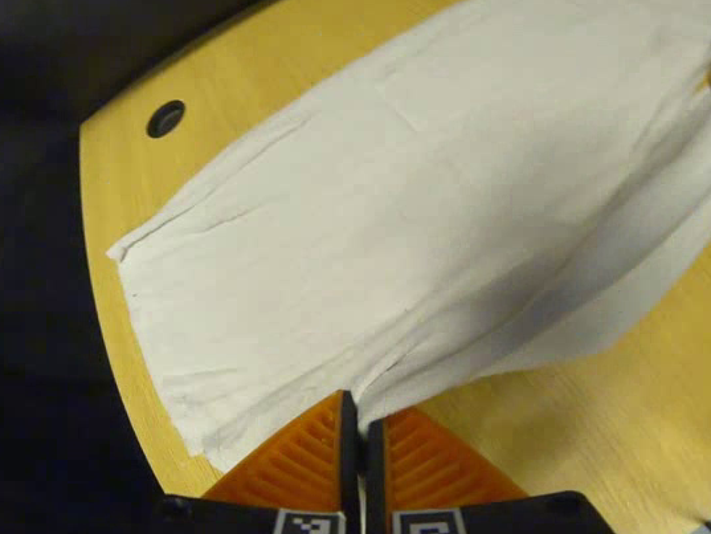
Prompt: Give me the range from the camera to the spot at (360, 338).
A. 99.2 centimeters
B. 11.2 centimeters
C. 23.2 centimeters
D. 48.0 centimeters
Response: C

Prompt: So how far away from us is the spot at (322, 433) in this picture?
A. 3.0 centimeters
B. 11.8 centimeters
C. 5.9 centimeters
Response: B

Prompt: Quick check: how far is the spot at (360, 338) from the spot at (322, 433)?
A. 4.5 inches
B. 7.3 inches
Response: A

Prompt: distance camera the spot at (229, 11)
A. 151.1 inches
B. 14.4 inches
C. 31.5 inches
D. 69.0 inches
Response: B

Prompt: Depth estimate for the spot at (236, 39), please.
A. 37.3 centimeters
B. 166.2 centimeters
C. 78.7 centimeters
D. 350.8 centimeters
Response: A

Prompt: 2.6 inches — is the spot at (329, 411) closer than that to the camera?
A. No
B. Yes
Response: A

